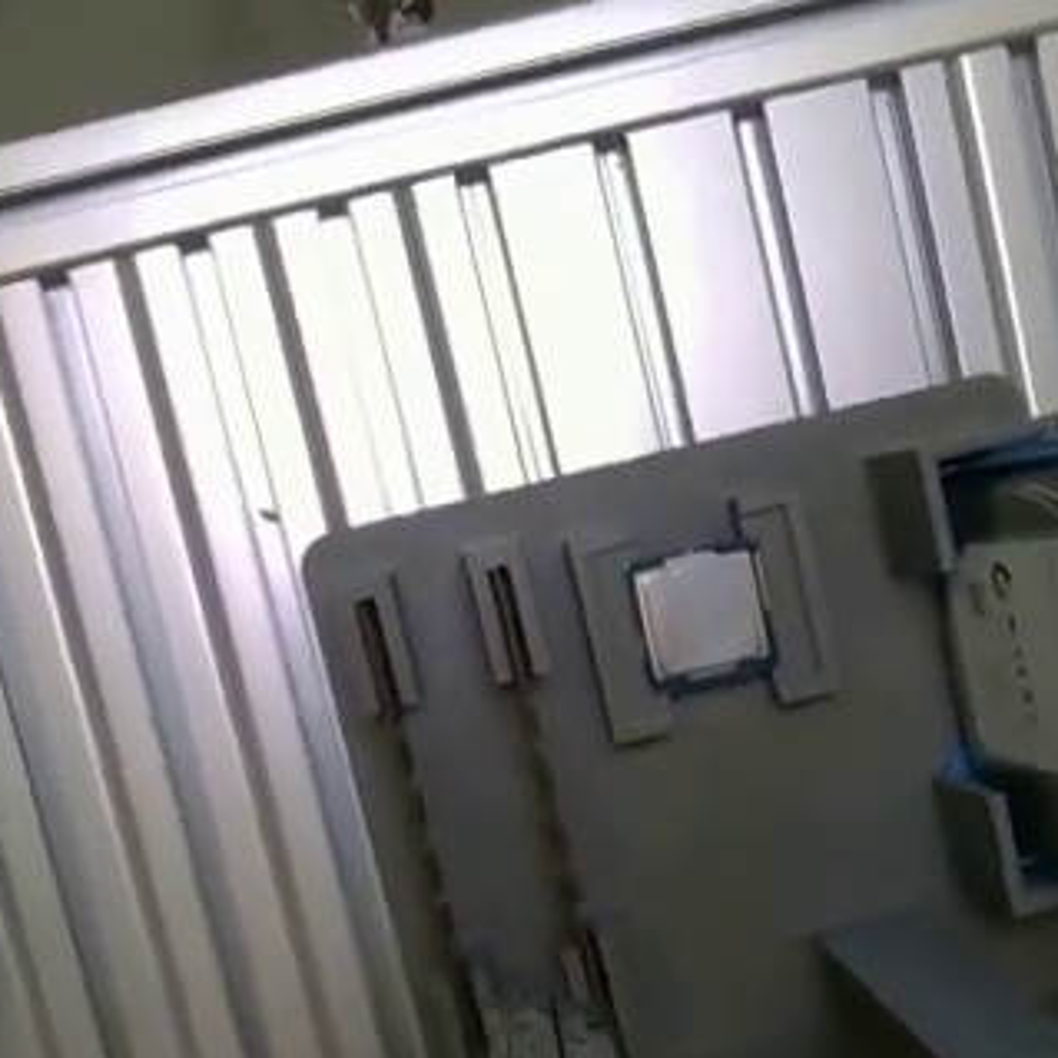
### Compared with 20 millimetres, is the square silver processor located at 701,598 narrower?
Nope.

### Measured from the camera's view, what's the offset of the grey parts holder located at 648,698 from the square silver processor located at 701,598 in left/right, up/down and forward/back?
14 millimetres to the left, 27 millimetres down, 5 millimetres forward.

